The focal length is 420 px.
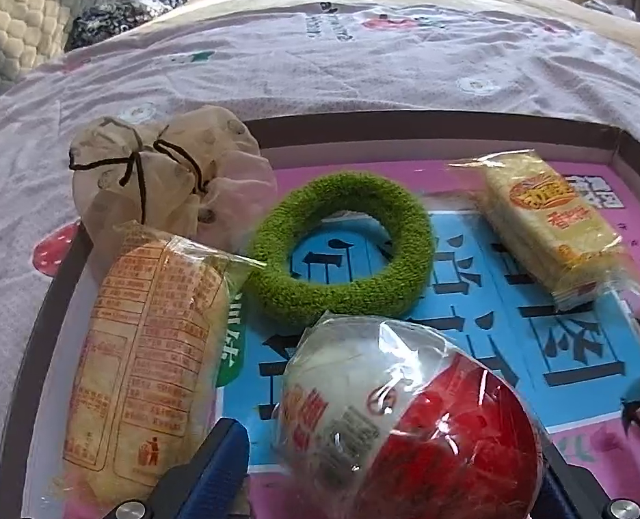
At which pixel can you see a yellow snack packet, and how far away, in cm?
(554, 228), 15.1 cm

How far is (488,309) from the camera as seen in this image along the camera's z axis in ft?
0.503

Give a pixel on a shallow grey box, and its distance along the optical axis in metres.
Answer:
[458, 125], 0.222 metres

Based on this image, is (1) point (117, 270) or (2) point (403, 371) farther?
(1) point (117, 270)

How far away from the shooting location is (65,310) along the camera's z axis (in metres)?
0.149

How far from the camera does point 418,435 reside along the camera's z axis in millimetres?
72

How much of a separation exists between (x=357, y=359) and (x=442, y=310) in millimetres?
76

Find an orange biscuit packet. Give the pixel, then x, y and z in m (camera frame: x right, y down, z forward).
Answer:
(143, 371), at (-0.050, 0.030, 0.108)

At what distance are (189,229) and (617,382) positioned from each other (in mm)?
173

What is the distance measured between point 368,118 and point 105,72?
1.283ft

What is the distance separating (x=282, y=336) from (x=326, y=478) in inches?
3.09

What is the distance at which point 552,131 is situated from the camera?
22.0 centimetres

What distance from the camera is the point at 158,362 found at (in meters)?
0.109

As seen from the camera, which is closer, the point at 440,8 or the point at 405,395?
the point at 405,395

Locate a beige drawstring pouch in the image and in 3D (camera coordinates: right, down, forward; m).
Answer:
(150, 180), at (-0.065, -0.031, 0.152)

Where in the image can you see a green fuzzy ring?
(342, 248)

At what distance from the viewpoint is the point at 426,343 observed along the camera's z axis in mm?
89

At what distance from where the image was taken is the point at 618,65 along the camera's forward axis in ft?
1.336

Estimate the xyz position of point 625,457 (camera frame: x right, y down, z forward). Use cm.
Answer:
(10.1, 6.5, 10.2)

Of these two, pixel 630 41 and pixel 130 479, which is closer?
pixel 130 479

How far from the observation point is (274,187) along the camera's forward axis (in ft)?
0.636

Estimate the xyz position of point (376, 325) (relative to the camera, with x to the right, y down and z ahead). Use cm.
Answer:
(1.3, 1.5, 9.7)
